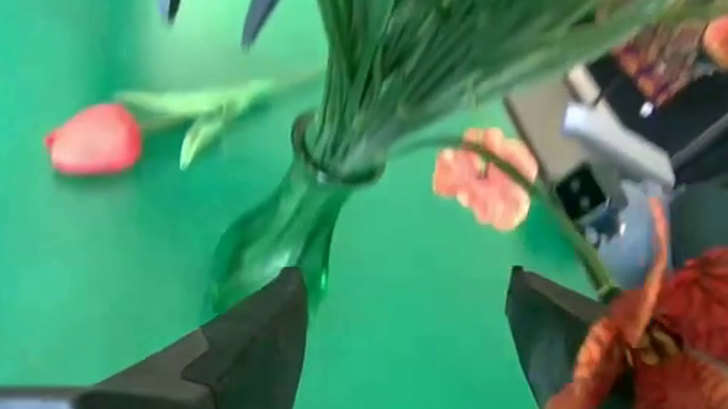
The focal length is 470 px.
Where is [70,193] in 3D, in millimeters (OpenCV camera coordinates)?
(-158, -6, 252)

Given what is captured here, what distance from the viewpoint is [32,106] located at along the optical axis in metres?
0.27

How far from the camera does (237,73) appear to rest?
35.5 centimetres

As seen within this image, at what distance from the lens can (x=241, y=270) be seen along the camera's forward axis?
0.21 m

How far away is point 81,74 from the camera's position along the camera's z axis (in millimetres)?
298

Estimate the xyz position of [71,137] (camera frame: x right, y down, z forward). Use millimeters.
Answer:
(-153, -35, 246)

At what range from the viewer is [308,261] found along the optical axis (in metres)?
0.20

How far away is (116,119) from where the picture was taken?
10.19 inches

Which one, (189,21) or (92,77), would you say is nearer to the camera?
(92,77)

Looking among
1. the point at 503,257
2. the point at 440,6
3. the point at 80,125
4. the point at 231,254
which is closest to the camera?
the point at 440,6

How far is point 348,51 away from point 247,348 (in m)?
0.09

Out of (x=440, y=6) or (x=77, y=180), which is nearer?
(x=440, y=6)

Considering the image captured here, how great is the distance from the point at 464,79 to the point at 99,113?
0.691 ft

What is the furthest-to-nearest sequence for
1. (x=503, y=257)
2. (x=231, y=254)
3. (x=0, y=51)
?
1. (x=503, y=257)
2. (x=0, y=51)
3. (x=231, y=254)

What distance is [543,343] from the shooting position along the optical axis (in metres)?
0.09

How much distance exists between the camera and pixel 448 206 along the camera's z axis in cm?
36.7

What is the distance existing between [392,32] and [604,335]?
0.09m

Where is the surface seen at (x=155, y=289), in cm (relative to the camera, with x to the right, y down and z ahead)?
(-10.8, 4.4, 24.3)

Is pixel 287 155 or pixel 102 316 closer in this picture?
pixel 102 316

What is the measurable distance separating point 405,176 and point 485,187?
0.639 ft

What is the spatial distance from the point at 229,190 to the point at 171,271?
0.07 meters

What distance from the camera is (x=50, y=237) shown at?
235 mm

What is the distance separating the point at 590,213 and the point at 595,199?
0.042 ft
